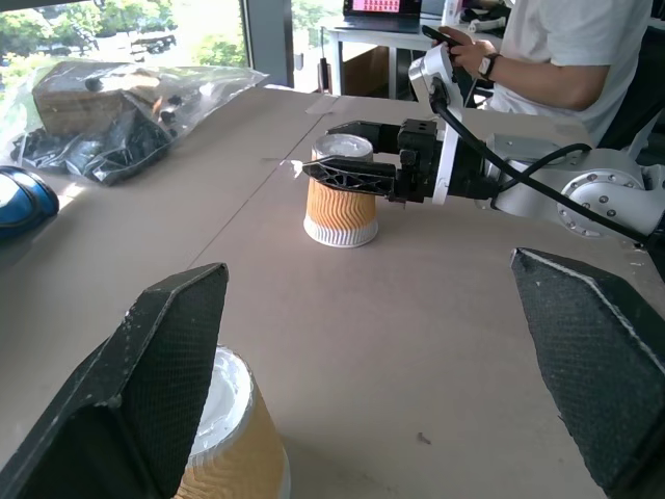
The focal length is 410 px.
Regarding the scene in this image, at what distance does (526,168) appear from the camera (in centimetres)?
28.9

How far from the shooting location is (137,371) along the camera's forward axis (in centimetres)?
6.1

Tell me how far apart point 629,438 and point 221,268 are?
0.283 feet

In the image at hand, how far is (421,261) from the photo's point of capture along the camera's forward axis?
1.214 ft

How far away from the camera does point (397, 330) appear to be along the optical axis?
0.999 ft

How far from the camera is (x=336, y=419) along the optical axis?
248 mm

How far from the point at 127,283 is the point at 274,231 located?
141 millimetres

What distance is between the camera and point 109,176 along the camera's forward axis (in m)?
0.468

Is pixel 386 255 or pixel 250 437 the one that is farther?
pixel 386 255

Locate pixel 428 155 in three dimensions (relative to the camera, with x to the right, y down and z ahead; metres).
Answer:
(0.070, -0.070, 0.310)

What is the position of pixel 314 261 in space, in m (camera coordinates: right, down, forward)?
(-0.019, 0.013, 0.369)

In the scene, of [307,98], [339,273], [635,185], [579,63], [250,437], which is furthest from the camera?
[579,63]

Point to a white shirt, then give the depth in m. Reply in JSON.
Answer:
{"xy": [566, 47], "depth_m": 0.865}

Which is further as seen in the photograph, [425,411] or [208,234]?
[208,234]

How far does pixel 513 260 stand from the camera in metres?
0.104

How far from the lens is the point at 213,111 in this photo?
2.185ft

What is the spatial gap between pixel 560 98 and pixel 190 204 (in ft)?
2.794

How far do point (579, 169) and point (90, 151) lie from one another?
1.673 feet
